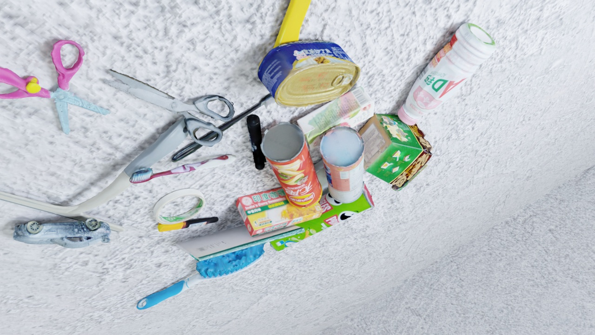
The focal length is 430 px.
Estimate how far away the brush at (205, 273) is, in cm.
95.4
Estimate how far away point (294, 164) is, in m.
0.699
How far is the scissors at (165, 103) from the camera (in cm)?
52.3
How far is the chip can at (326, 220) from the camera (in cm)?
91.6
